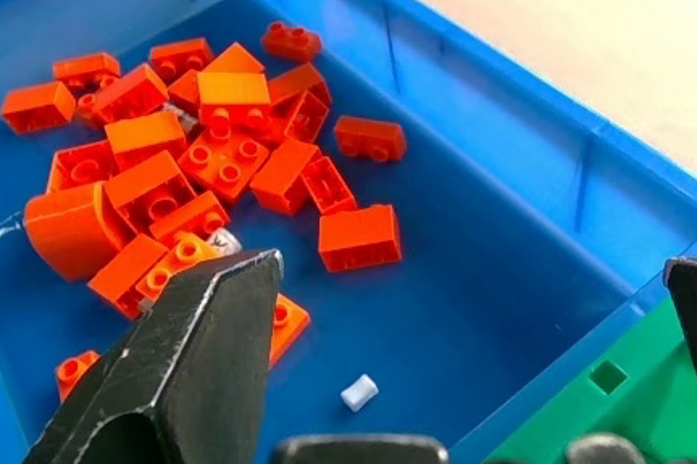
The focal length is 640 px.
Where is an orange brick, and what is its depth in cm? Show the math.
Location: (118, 279)
Edges: (110, 302), (157, 243)
Size in pixels = sqrt((157 - 110)^2 + (302 - 243)^2) = 75 px
Real size ≈ 3.0 cm
Depth = focal length * real size / size in pixels = 640 * 3.0 / 75 = 25.6 cm
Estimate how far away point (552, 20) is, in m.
0.33
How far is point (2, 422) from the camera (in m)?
0.22
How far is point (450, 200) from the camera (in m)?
0.26
